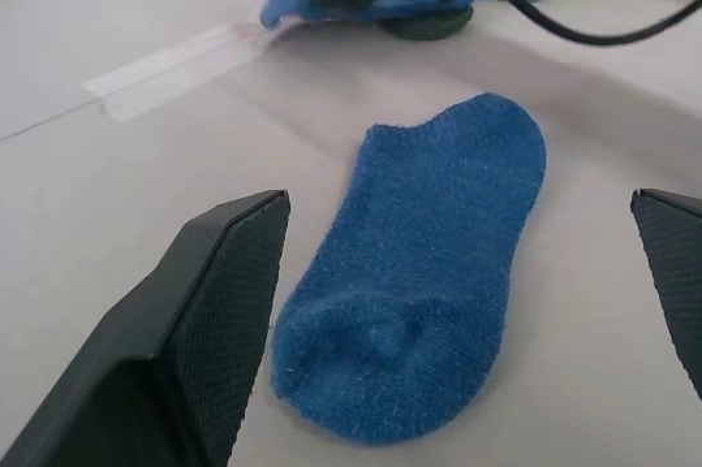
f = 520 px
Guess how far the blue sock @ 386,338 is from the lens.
16.5 cm.

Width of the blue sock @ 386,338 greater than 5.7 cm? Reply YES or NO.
YES.

